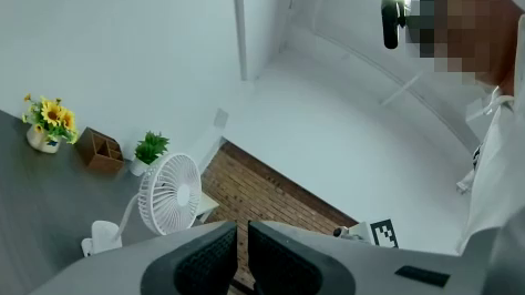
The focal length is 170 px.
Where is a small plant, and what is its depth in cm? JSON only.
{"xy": [152, 148], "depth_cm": 89.8}
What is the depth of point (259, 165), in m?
1.965
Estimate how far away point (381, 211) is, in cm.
152.4
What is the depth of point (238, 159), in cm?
200.4
